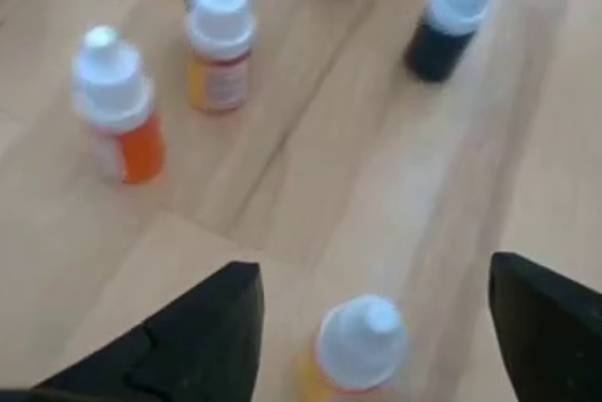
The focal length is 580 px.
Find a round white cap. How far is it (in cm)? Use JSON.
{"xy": [110, 82], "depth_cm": 13.3}
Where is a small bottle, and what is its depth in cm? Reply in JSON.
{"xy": [452, 15], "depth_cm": 17.7}
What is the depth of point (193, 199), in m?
0.163
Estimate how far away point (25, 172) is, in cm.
15.8
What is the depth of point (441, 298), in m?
0.161
